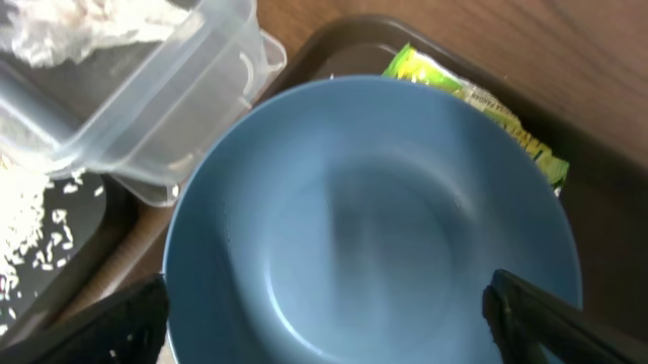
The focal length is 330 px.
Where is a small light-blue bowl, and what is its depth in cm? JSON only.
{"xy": [366, 197], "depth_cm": 21.6}
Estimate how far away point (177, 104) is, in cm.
15.4
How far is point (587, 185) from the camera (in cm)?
21.5
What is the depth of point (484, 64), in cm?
23.7
